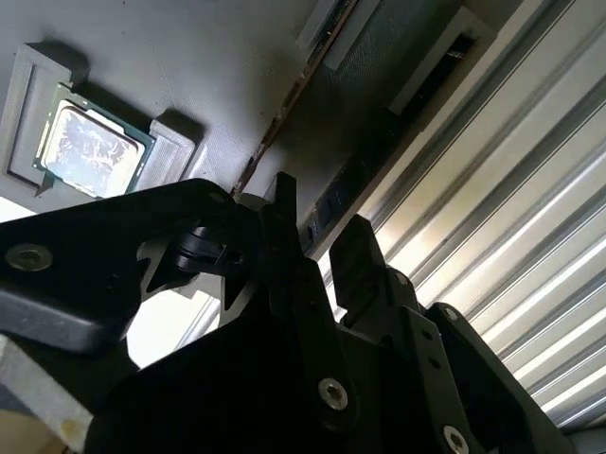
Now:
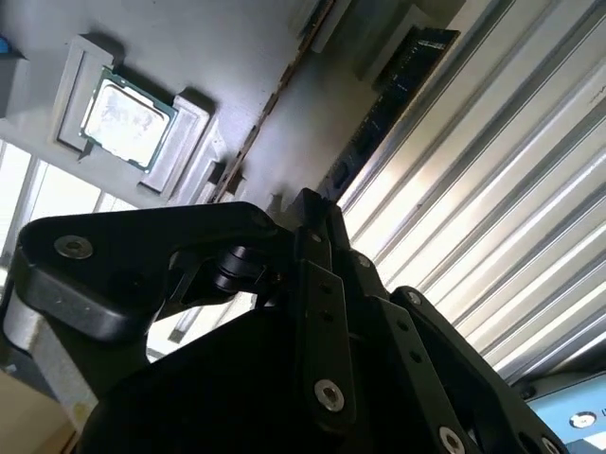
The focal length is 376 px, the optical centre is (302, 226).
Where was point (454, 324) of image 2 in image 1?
hidden
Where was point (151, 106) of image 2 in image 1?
[121, 133]
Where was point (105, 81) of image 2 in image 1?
[62, 103]
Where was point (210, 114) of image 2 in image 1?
[196, 143]
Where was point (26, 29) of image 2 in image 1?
out of view
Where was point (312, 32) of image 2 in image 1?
[326, 42]
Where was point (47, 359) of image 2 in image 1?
on the gripper
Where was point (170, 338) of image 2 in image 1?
hidden
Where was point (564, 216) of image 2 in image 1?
out of view
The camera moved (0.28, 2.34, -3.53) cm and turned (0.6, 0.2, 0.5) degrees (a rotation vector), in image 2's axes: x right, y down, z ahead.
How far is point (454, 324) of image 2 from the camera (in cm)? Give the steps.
Match in image 1: hidden, so can't triangulate
Depth by eye ≈ 26.3 cm
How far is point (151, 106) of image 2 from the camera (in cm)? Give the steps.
Match in image 1: (121, 133)
Lens distortion: small
With the camera's turn undone = (121, 133) rotated by (-0.6, -0.2, -0.5) degrees = (119, 139)
Disparity in y = 139 − 106 = 33 px
Pixels from centre = 139 − 226 = -87 px
Depth = (focal length × move down − pixels from centre × move ahead) / disparity = (376 × 2.34 − (-87) × (-3.53)) / 33 = (879.84 − 307.11) / 33 = 572.73 / 33 = 17.4 cm
